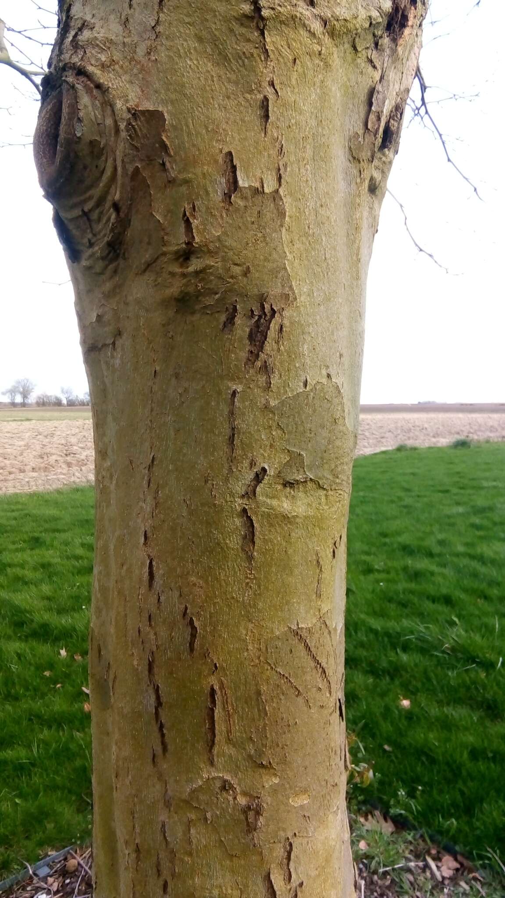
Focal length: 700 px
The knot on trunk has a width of 10.9 cm.
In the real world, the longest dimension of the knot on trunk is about 25.1 cm.
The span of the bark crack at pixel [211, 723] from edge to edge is 1.3 cm.
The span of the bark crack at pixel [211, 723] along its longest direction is 11.0 cm.
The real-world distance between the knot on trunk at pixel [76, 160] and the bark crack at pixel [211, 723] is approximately 77.9 cm.
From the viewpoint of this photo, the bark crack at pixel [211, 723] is 94.3 cm away.
